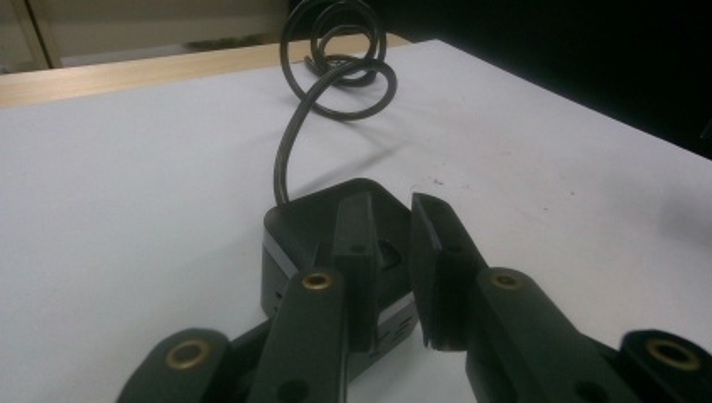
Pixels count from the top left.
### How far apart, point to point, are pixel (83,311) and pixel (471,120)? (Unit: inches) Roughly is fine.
My estimate is 14 inches.

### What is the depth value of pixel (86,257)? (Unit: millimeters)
The camera is 176 millimeters from pixel (86,257).

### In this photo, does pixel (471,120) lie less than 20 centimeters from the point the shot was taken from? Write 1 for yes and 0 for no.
0

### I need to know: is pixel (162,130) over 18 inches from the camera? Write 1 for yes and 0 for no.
0

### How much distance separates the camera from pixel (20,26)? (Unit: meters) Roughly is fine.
I'd say 1.06 meters.

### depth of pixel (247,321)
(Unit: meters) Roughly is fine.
Somewhere near 0.17 meters.

